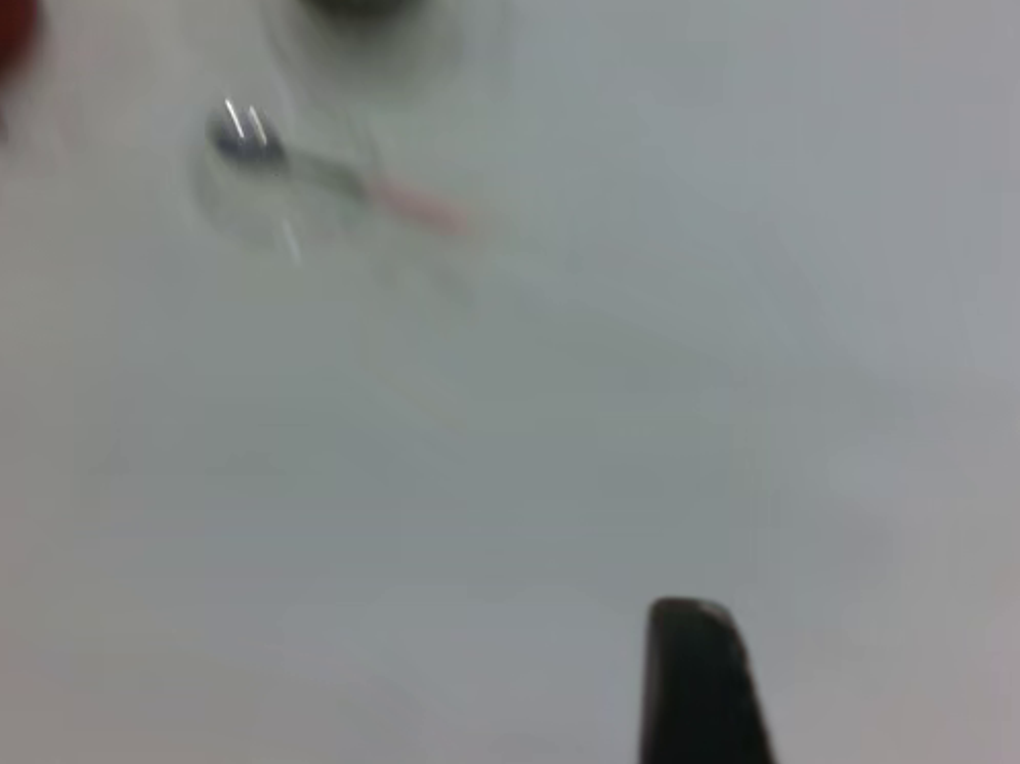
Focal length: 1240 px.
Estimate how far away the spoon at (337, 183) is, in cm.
60.5
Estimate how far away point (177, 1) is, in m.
0.634
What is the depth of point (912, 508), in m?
0.520
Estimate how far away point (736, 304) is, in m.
0.565
